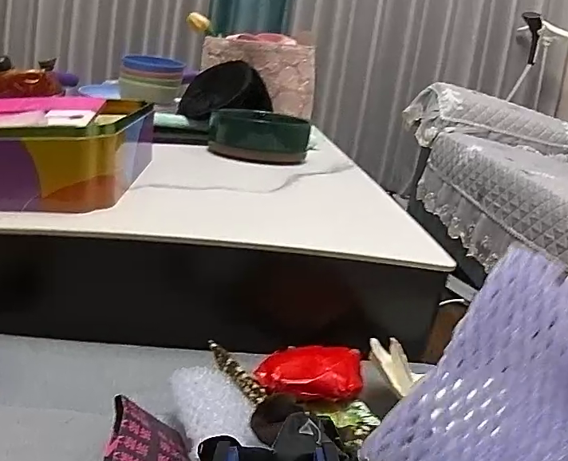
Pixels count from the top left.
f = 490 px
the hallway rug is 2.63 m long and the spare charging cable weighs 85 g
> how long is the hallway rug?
the hallway rug is 2.63 m long.
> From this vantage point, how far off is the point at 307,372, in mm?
337 millimetres.
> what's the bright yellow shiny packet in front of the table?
it's red, not yellow
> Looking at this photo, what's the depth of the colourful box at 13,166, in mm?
370 millimetres.
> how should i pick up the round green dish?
grip it by the rim and keep it level
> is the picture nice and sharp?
not really, it looks a bit soft and grainy.
